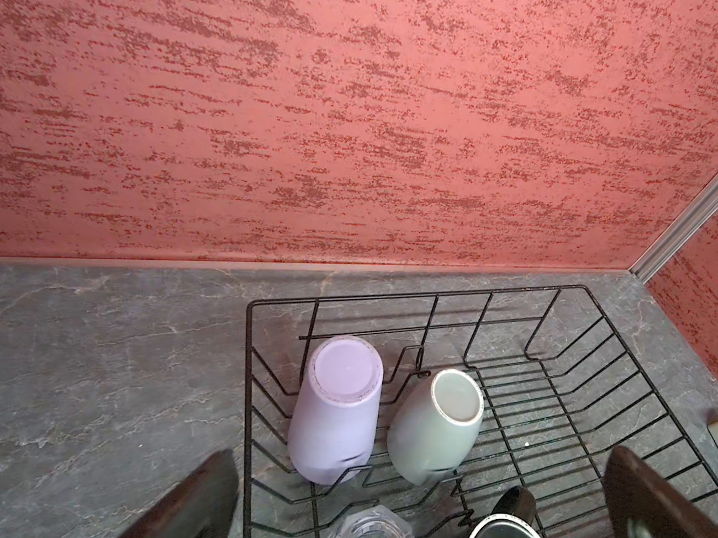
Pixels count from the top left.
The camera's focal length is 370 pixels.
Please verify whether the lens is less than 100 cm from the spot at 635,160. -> yes
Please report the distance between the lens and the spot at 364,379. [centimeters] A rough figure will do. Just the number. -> 30
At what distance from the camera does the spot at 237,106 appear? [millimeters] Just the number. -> 421
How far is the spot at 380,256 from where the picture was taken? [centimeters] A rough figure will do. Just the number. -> 62
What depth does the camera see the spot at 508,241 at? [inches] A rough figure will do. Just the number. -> 25
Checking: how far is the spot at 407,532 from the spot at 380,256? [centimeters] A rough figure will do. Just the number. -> 40
